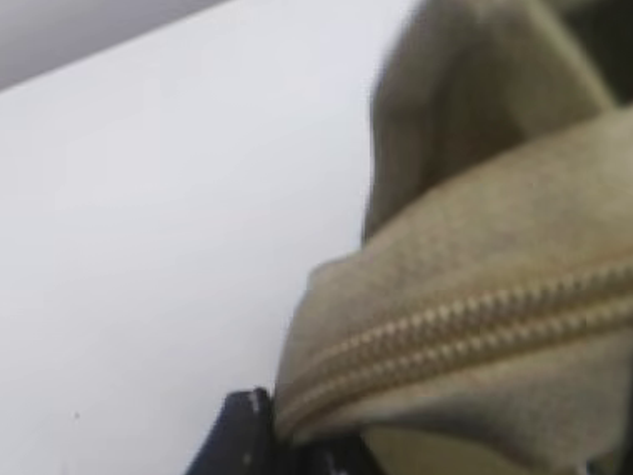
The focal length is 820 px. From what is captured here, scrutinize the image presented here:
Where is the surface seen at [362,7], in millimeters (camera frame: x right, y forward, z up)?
(29, 527, 147)

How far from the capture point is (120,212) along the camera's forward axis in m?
0.366

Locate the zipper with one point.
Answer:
[483, 339]

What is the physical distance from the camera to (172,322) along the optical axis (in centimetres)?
32.1

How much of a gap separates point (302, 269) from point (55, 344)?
106 mm

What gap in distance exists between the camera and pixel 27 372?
29.8 centimetres

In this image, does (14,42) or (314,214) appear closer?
(314,214)

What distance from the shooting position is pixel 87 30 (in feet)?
1.588

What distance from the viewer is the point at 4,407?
0.286m

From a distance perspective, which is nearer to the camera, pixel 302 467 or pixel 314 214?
pixel 302 467

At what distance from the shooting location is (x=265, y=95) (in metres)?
0.445

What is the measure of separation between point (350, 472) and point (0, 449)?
0.712 feet

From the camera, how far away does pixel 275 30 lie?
1.627ft

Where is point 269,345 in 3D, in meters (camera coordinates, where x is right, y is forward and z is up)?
(-0.018, 0.317, -0.042)

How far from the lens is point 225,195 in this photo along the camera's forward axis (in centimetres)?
38.1

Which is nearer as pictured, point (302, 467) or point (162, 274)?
point (302, 467)

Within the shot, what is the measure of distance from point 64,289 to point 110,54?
185 millimetres

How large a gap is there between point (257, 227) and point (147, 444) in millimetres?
119
